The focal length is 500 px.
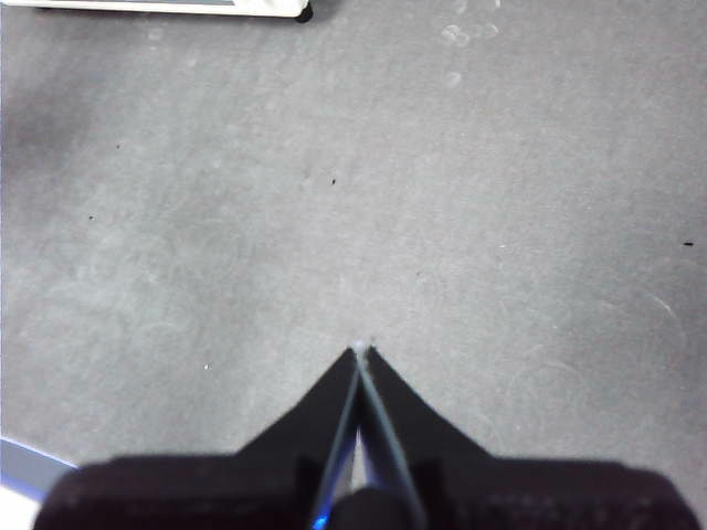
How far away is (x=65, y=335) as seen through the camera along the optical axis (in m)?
0.399

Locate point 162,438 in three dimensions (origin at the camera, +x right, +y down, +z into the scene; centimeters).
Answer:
(-14.0, 12.3, 35.0)

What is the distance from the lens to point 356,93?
0.424 m

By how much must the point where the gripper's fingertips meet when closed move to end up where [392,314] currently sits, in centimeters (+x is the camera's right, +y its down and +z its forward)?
(2.1, 1.0, 21.4)

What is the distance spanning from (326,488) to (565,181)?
1.073 ft

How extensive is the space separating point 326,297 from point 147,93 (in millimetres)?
282

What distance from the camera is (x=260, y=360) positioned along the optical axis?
1.169ft

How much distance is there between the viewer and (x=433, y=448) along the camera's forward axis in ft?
0.266

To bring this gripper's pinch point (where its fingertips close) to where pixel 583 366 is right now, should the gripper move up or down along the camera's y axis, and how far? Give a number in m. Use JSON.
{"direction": "down", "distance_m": 0.037}

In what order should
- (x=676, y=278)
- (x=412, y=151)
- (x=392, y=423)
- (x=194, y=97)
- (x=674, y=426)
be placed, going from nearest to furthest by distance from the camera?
1. (x=392, y=423)
2. (x=674, y=426)
3. (x=676, y=278)
4. (x=412, y=151)
5. (x=194, y=97)

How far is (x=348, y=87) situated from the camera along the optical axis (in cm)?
42.8

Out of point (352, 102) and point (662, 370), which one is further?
point (352, 102)

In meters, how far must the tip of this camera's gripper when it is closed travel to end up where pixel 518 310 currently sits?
0.221

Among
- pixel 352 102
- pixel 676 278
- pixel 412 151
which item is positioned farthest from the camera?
pixel 352 102

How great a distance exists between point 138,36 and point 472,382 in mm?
467

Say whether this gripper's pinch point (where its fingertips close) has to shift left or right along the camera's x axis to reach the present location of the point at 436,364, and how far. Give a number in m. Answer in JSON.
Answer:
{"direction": "right", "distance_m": 0.049}

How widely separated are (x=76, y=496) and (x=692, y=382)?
0.330 m

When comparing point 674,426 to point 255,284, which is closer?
point 674,426

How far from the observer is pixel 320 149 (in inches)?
16.18

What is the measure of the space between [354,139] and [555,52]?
0.172m

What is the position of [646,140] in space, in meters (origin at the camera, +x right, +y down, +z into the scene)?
(0.199, -0.086, 0.351)

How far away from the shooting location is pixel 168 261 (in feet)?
1.325

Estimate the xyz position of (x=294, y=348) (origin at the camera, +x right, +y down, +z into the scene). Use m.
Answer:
(-0.048, 0.061, 0.354)

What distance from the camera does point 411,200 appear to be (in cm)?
37.6

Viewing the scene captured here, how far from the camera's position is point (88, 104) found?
489 mm

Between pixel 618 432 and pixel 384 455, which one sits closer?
pixel 384 455

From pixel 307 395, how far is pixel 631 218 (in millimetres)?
307
